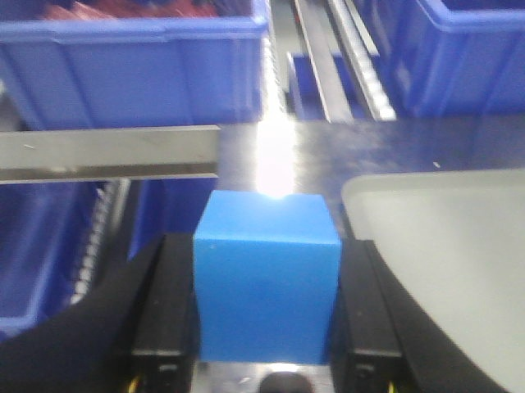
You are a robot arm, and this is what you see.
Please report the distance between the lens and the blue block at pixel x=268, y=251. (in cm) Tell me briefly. About 9.6 cm from the camera.
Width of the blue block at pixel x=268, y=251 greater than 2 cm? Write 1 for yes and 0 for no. 1
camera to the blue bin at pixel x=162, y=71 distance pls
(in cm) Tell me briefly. I'd estimate 49.2 cm.
